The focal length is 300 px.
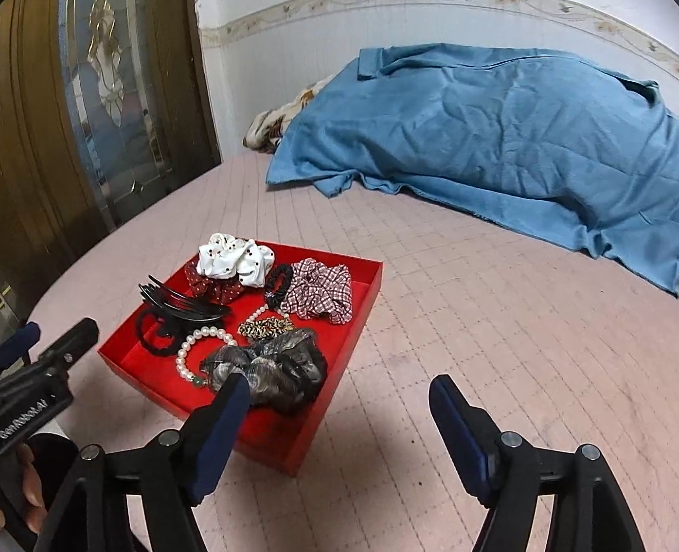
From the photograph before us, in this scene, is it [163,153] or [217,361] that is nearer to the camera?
[217,361]

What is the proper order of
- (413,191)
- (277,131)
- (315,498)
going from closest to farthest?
(315,498), (413,191), (277,131)

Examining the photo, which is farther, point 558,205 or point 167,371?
point 558,205

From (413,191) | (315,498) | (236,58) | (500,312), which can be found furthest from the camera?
(236,58)

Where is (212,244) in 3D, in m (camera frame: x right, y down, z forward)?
(-0.136, -0.035, 0.299)

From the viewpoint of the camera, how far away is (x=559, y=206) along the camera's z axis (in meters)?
0.438

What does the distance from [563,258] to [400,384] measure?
1.177 feet

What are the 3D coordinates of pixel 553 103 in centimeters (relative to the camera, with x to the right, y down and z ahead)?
(38.6, -32.3, 36.9)

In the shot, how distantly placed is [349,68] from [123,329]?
0.844 meters

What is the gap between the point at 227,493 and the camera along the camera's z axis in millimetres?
165

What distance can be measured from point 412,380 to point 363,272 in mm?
141

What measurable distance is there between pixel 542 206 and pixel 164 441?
60.0cm

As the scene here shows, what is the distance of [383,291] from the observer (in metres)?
0.345

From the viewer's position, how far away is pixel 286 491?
0.169 metres

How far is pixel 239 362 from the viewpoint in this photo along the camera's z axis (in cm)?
19.4

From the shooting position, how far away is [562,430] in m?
0.183

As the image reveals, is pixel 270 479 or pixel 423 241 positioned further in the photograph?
pixel 423 241

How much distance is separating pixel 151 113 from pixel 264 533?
1.224 m

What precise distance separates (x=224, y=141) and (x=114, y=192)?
1.747 feet

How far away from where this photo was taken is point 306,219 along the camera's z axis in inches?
19.37

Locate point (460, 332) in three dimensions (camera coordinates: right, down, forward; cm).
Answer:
(12.6, 5.8, 28.8)

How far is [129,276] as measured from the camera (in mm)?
400

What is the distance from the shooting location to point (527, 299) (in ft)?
1.043
